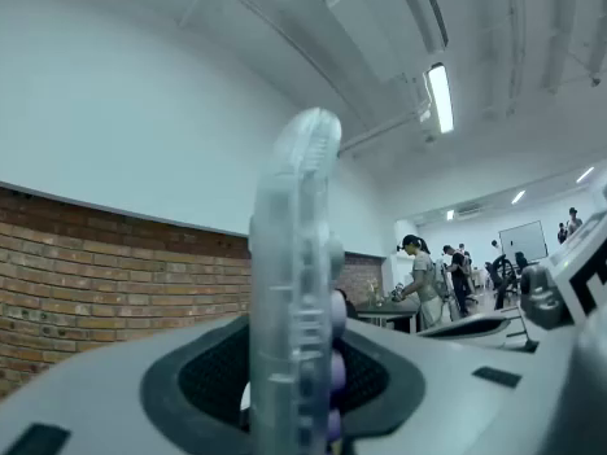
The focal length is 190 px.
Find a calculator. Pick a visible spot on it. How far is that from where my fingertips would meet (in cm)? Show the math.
Where the fingertips would meet: at (290, 311), depth ≈ 11.0 cm
Calculator: at (295, 319), depth ≈ 7.4 cm
Forward = object depth - fingertip depth = 7.4 - 11.0 = -3.6 cm
Right of the fingertips ≈ -0.1 cm
Down from the fingertips ≈ -1.4 cm
Total distance = √(forward² + right² + down²) = √((-3.6)² + (-0.1)² + (-1.4)²) = 3.9 cm
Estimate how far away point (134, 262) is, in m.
0.82
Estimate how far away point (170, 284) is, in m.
0.93
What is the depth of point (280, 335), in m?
0.07
